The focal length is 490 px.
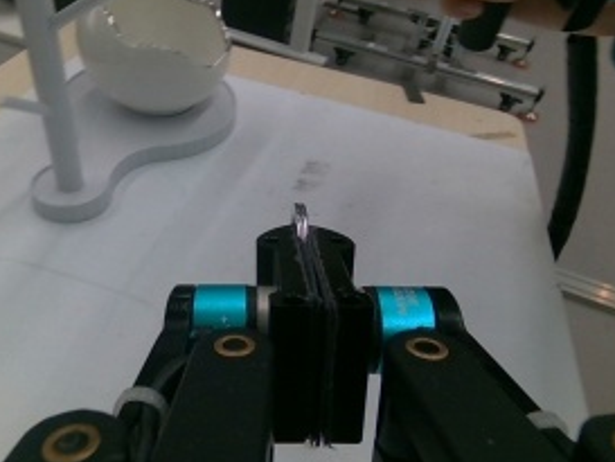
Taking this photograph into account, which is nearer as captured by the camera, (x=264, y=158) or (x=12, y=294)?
(x=12, y=294)

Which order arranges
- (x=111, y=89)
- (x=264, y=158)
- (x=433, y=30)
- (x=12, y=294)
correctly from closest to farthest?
(x=12, y=294) < (x=111, y=89) < (x=264, y=158) < (x=433, y=30)

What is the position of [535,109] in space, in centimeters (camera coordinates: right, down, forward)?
(96.7, -52.1, 223.1)

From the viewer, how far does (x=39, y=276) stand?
30.8cm

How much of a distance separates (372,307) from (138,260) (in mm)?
285

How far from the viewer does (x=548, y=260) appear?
432 millimetres

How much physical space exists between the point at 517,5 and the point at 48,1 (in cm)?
26.5

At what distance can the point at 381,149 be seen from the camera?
50.2 centimetres

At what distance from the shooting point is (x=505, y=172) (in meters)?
0.519

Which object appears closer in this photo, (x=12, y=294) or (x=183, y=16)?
(x=12, y=294)

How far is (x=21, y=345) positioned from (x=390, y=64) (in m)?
2.232

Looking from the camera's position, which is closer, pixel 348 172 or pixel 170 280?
pixel 170 280

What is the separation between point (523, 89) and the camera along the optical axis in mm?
2247

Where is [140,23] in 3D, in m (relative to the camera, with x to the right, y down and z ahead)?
(-0.155, -0.193, 0.444)

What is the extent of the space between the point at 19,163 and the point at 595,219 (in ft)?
5.868

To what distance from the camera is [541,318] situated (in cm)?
38.0

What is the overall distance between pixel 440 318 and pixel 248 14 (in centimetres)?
220.9

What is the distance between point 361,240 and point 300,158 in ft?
0.360

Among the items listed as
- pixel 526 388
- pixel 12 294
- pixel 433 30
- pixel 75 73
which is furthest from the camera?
pixel 433 30

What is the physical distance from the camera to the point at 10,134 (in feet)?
1.332

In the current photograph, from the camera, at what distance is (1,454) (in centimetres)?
22.7

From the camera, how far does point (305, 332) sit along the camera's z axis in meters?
0.083

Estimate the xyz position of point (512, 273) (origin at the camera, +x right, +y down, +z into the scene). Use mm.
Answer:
(162, 34, 409)
